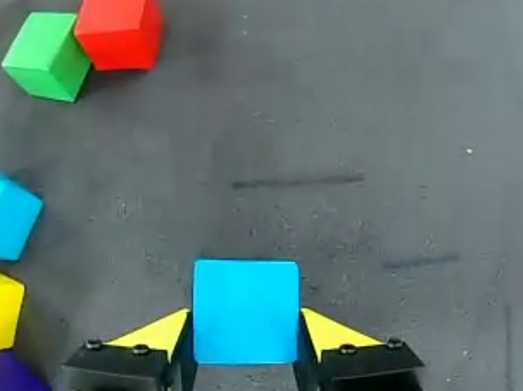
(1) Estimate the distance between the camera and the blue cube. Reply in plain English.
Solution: About 0.096 m from the camera.
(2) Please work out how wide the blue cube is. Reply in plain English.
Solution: Just about 0.029 m.
